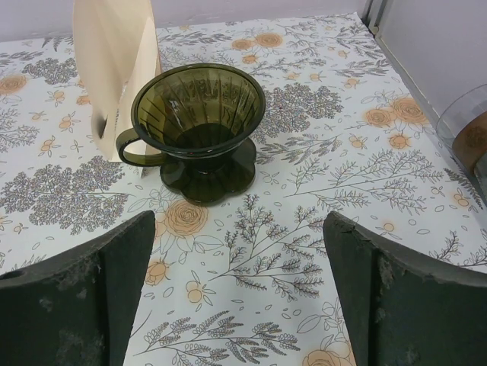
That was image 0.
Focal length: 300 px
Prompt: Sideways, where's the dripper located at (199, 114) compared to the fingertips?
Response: Left 0.037 m.

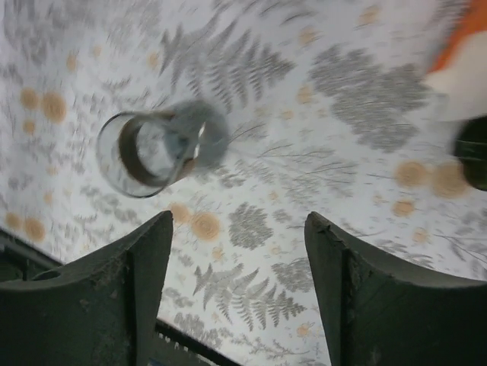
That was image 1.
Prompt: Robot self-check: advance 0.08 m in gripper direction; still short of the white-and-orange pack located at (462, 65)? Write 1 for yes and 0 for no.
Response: 1

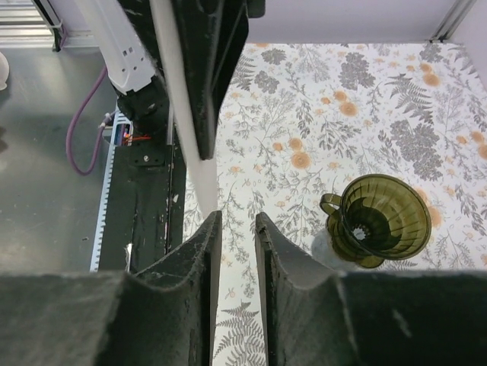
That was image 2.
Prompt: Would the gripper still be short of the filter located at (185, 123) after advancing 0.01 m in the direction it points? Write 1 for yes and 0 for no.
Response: 1

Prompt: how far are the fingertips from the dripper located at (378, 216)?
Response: 0.310 m.

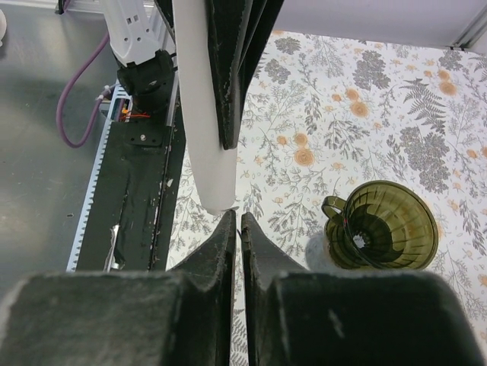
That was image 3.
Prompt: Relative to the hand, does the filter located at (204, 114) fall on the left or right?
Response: Left.

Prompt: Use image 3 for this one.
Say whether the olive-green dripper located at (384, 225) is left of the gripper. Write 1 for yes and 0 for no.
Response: 0

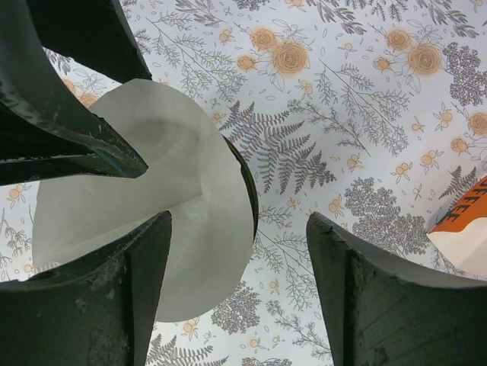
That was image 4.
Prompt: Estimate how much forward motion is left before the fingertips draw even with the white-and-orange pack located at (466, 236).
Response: 0.091 m.

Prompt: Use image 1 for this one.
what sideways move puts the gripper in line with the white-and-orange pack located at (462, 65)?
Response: Right 0.214 m.

